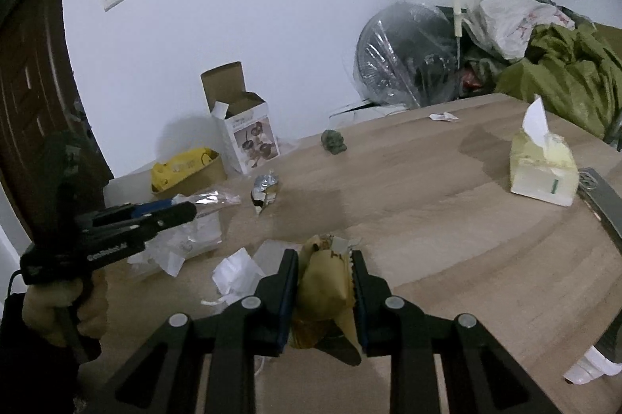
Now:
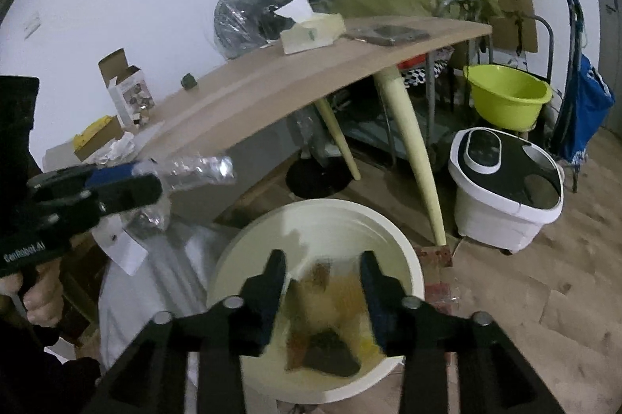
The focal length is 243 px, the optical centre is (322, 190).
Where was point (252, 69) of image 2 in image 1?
[463, 197]
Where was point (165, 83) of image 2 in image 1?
[286, 109]
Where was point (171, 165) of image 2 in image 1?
moved
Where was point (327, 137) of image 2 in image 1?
hidden
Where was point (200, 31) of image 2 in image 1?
[339, 57]
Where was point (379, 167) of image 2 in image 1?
hidden
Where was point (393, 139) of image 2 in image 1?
hidden
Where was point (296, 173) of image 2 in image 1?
hidden
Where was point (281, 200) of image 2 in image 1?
hidden
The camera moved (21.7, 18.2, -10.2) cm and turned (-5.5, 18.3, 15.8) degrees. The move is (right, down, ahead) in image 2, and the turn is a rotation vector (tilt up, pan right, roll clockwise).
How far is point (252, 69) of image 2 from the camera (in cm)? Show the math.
Same point in image 1: (463, 197)
Lens distortion: too large to triangulate
Depth by eye ≈ 42.2 cm
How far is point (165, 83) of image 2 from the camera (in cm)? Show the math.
Same point in image 1: (286, 109)
Lens distortion: too large to triangulate
Depth by eye ≈ 81.5 cm
